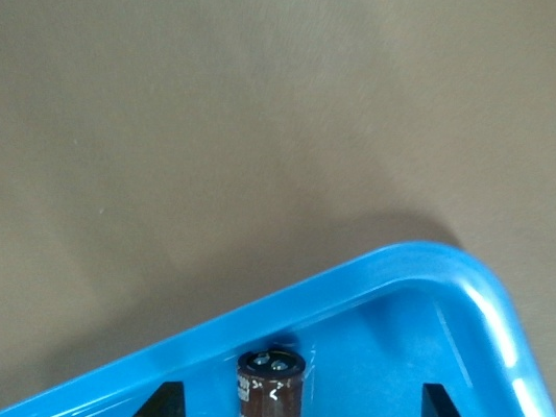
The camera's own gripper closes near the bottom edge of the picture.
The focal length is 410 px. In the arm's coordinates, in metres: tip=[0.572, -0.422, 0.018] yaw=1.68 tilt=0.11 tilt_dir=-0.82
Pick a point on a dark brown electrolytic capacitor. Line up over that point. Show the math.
Dark brown electrolytic capacitor: pixel (270, 378)
Spot straight below the gripper: (306, 396)
Gap right in the image: about -0.013 m
Gap up in the image: about 0.012 m
Image right, in the arm's axes = (cos(yaw), sin(yaw)) = (cos(1.68), sin(1.68)) = (-0.109, 0.994)
Image up, in the arm's axes = (-sin(yaw), cos(yaw)) = (-0.994, -0.109)
Move = gap right * image right + gap up * image up = -0.013 * (-0.109, 0.994) + 0.012 * (-0.994, -0.109) = (-0.011, -0.014) m
Goal = tip + move = (0.572, -0.422) + (-0.011, -0.014) = (0.561, -0.436) m
Distance to move = sqrt((-0.011)^2 + (-0.014)^2) = 0.018 m
Lined up already (within 0.02 m)? 0.018 < 0.02, so yes
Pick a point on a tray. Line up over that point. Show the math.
Tray: pixel (410, 315)
Spot straight below the gripper: (306, 396)
Gap right in the image: about 0.045 m
Gap up in the image: about 0.031 m
Image right, in the arm's axes = (cos(yaw), sin(yaw)) = (cos(1.68), sin(1.68)) = (-0.109, 0.994)
Image up, in the arm's axes = (-sin(yaw), cos(yaw)) = (-0.994, -0.109)
Move = gap right * image right + gap up * image up = 0.045 * (-0.109, 0.994) + 0.031 * (-0.994, -0.109) = (-0.036, 0.041) m
Goal = tip + move = (0.572, -0.422) + (-0.036, 0.041) = (0.536, -0.381) m
Distance to move = sqrt((-0.036)^2 + 0.041^2) = 0.055 m
Lined up already (within 0.02 m)? 0.055 >= 0.02, so no
